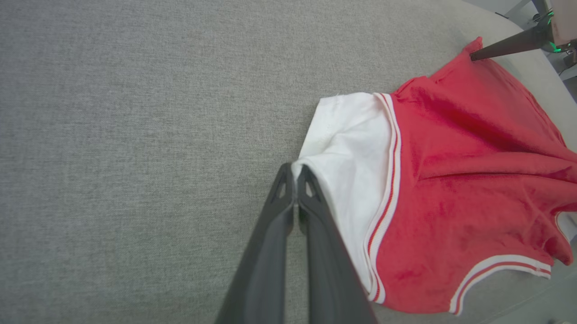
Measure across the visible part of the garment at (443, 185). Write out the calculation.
Actual size ~ 19.2 cm
Endpoints: (403, 84), (481, 278)
Size in pixels = sqrt((481 - 403)**2 + (278 - 84)**2) = 209 px
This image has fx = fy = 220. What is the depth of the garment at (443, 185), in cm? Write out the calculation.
Depth = focal length * actual size / size in pixels = 220 * 19.2 / 209 = 20.2 cm
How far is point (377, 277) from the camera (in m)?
0.155
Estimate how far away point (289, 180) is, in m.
0.089
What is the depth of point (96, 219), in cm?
12.2
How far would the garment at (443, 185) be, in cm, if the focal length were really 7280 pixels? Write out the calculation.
Depth = focal length * actual size / size in pixels = 7280 * 19.2 / 209 = 668.8 cm
